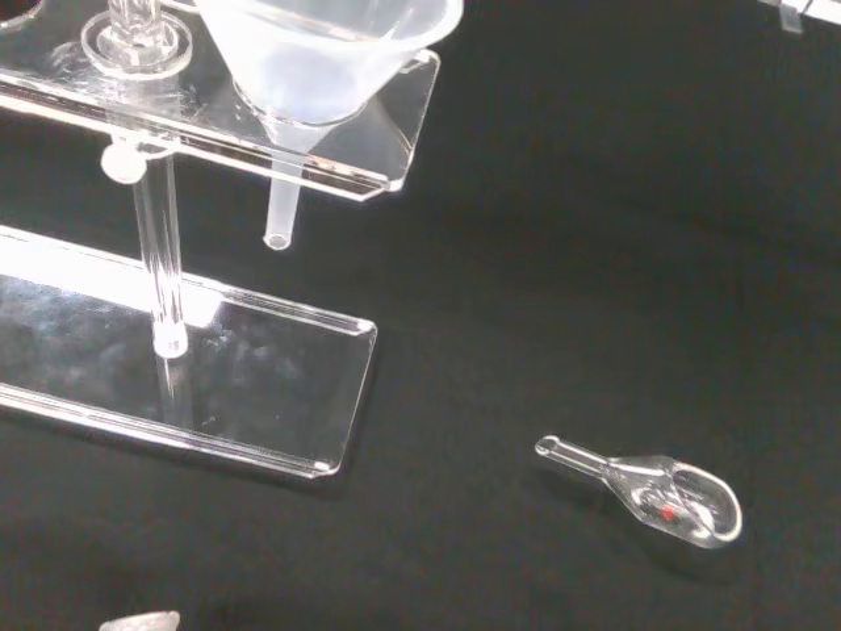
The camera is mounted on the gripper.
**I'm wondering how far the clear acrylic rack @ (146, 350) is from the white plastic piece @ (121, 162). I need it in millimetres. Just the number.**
154

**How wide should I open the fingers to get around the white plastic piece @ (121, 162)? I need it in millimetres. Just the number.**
15

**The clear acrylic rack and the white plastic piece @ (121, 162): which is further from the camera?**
clear acrylic rack

